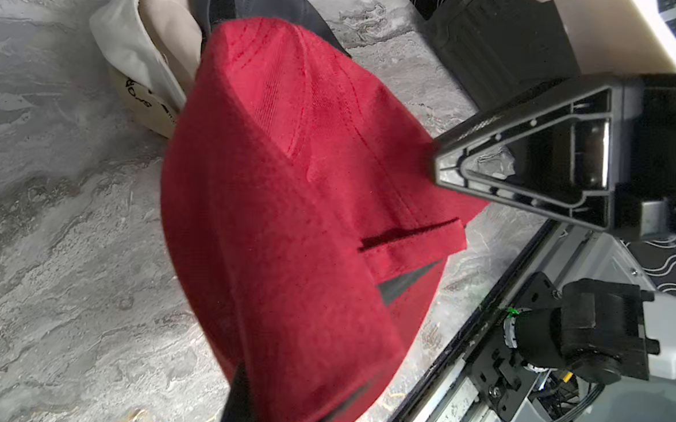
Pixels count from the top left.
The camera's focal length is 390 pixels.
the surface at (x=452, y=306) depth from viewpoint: 53.5 cm
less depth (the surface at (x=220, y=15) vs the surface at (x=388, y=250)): the surface at (x=388, y=250)
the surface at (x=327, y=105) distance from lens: 17.9 cm
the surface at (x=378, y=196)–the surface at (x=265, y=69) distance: 8.8 cm
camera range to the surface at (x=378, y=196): 20.4 cm
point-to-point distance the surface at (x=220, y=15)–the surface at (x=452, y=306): 43.1 cm
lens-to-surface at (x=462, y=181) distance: 21.8 cm
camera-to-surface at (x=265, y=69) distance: 14.6 cm
